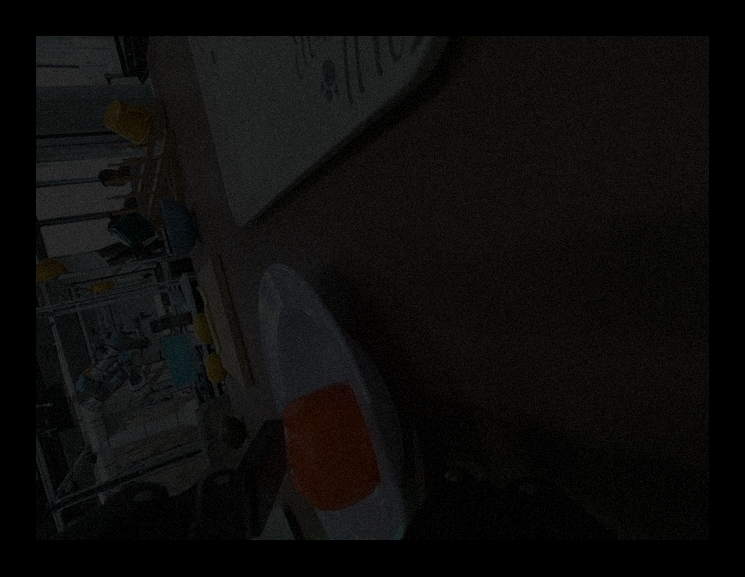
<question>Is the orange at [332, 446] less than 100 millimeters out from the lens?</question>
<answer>no</answer>
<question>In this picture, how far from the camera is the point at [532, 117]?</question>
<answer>115 millimeters</answer>
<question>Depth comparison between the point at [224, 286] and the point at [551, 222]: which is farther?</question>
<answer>the point at [224, 286]</answer>
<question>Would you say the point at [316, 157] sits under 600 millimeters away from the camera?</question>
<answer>yes</answer>
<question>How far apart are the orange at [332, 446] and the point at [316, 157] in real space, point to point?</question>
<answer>161 millimeters</answer>
